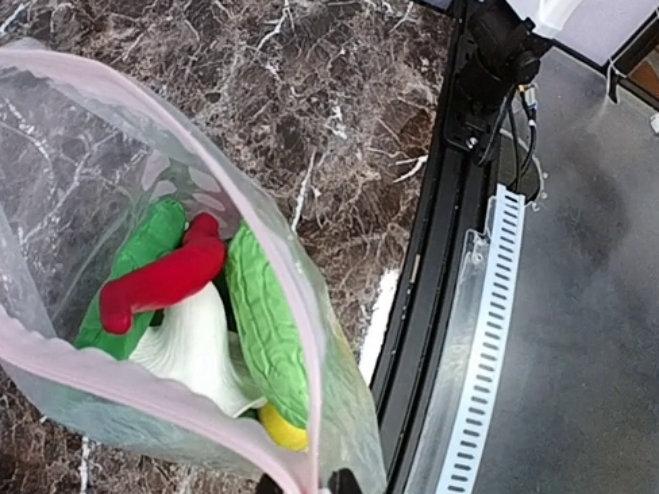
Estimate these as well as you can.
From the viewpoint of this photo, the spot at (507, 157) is 527 mm away.
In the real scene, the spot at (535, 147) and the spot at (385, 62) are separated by 217 mm, point to point.
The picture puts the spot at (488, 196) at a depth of 498 mm.
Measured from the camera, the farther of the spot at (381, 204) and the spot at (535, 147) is the spot at (535, 147).
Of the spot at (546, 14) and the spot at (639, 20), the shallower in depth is the spot at (546, 14).
